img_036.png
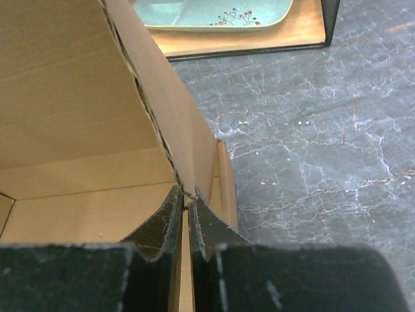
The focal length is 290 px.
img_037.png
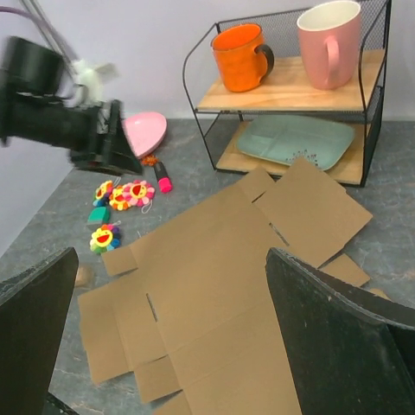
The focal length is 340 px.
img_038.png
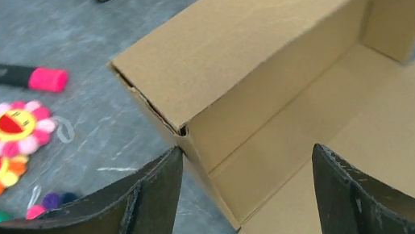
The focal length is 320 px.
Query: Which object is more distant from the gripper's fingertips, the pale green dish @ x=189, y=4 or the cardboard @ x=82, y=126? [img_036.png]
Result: The pale green dish.
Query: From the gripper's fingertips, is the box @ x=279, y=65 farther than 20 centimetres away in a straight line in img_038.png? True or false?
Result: False.
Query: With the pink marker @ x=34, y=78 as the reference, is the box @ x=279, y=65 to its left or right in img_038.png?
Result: Right.
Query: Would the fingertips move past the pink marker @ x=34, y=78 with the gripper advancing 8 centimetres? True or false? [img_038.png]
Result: False.
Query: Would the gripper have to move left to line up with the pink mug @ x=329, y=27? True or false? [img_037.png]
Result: False.
